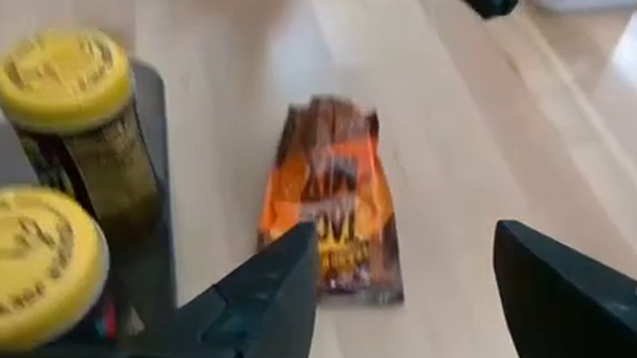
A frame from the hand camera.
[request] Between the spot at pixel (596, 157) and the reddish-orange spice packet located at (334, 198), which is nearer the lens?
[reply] The reddish-orange spice packet located at (334, 198).
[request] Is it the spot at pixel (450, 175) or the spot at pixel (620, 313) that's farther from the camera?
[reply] The spot at pixel (450, 175).
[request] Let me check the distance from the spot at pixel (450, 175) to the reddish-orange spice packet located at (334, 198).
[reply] 9.1 cm.
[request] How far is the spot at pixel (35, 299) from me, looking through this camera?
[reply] 15.0 cm.
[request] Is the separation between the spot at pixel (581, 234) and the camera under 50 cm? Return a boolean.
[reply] True
